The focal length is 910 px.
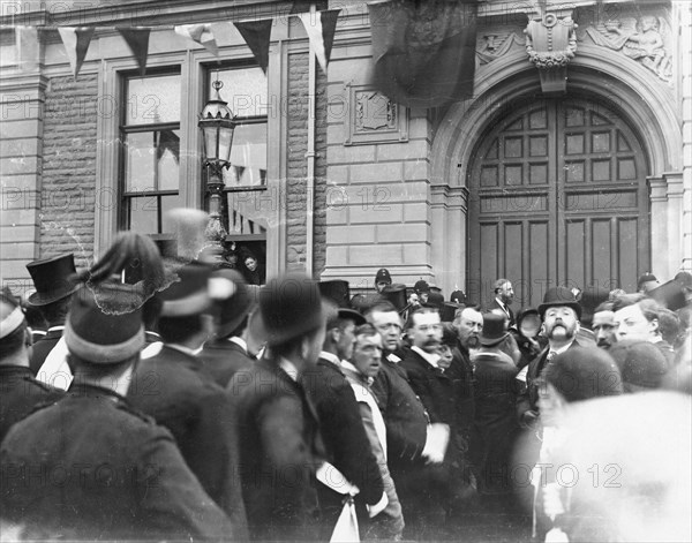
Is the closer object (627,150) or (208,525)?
(208,525)

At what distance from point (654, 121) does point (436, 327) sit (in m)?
6.07

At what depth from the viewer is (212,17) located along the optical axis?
1126 cm

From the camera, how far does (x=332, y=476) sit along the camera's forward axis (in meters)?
4.31

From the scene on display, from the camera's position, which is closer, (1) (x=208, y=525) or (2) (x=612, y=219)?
(1) (x=208, y=525)

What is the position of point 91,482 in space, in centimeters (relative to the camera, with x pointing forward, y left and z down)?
(392, 110, 91)

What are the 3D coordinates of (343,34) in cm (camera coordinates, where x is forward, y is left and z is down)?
(967, 3, -253)

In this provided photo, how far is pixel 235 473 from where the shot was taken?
4281mm

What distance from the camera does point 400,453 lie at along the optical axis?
484 centimetres

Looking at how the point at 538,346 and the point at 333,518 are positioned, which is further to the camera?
the point at 538,346

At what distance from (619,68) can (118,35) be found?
5.84 m

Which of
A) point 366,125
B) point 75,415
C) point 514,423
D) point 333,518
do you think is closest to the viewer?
point 75,415

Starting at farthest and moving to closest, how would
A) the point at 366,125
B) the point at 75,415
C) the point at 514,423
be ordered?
the point at 366,125 > the point at 514,423 > the point at 75,415

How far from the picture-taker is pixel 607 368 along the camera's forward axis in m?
4.68

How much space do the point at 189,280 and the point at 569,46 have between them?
687cm

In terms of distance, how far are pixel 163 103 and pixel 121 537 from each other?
785cm

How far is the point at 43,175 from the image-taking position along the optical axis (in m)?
10.7

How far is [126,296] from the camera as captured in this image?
14.7ft

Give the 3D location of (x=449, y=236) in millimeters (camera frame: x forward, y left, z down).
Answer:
(10453, -1187, -398)

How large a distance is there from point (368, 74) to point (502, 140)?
230cm

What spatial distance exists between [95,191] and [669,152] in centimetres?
636

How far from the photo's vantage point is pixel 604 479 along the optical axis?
4.59 meters

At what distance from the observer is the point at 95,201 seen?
33.1 feet
